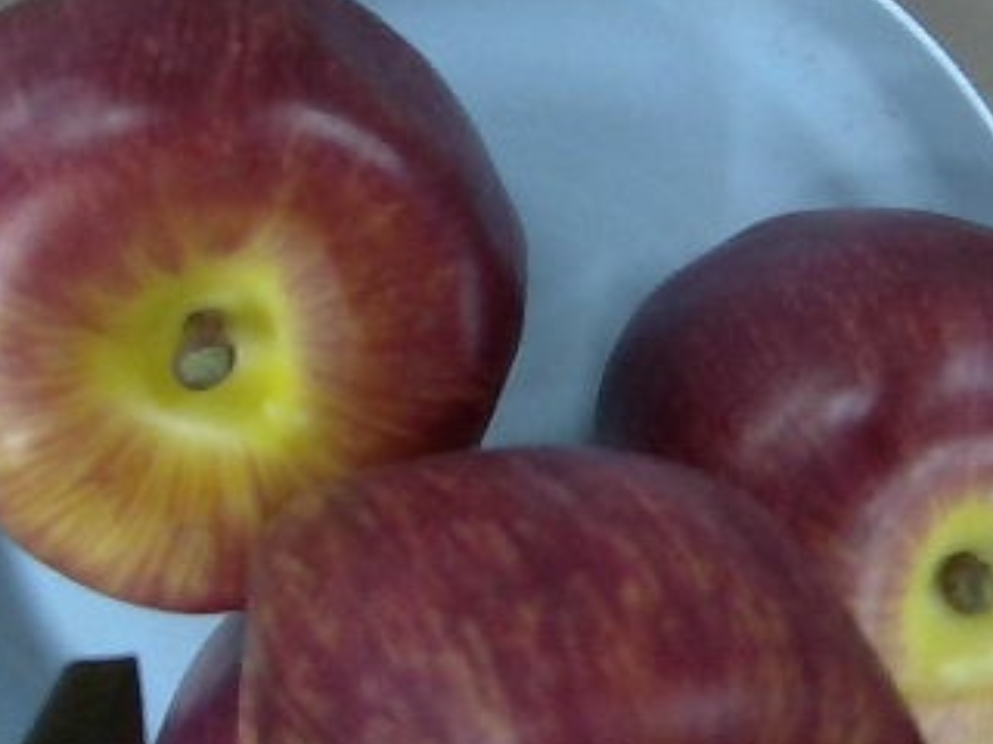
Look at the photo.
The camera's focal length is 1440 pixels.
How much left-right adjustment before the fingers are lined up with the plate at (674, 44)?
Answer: 1.9 cm to the right
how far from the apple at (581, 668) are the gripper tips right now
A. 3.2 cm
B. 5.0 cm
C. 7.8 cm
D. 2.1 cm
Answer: B
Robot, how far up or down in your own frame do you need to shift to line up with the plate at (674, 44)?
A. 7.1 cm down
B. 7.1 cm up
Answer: B
